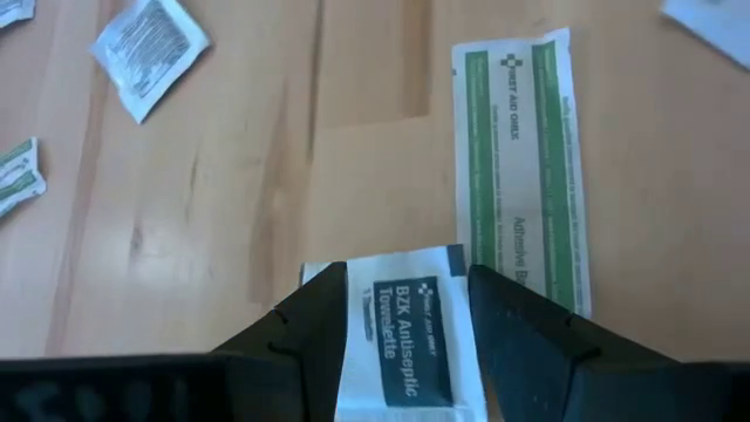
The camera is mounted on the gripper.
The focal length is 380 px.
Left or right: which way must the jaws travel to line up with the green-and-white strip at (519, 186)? Right.
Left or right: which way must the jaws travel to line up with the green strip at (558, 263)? Right.
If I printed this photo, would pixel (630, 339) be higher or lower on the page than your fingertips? Lower.
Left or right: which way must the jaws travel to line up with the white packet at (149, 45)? Left.
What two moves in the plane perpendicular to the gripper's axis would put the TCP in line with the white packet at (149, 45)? Left by 11.8 centimetres and up by 7.0 centimetres.
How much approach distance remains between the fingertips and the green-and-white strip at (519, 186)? 0.9 centimetres.
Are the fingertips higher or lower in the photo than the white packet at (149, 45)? Lower.
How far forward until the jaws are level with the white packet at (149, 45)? 9.7 centimetres.
